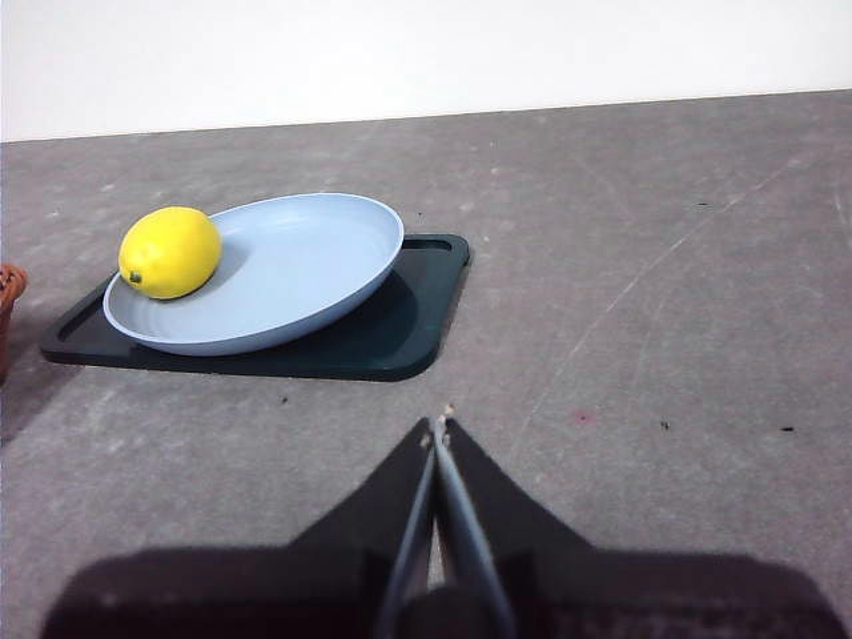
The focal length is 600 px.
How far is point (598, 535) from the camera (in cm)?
24.0
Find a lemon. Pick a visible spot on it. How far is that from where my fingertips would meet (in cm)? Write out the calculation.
Where the fingertips would meet: at (441, 461), depth ≈ 12.3 cm
Lemon: at (169, 252), depth ≈ 39.1 cm
Forward = object depth − fingertip depth = 39.1 − 12.3 = 26.8 cm
Right of the fingertips ≈ -17.4 cm
Down from the fingertips ≈ -7.2 cm
Distance = √(forward² + right² + down²) = √(26.8² + (-17.4)² + (-7.2)²) = 32.8 cm
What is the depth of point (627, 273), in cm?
39.8
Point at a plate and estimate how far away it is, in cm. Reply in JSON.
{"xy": [306, 256], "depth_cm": 44.4}
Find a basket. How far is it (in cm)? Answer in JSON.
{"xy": [13, 278], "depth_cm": 35.1}
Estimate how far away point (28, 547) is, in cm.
26.6
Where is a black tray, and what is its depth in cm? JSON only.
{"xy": [386, 340], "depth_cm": 35.7}
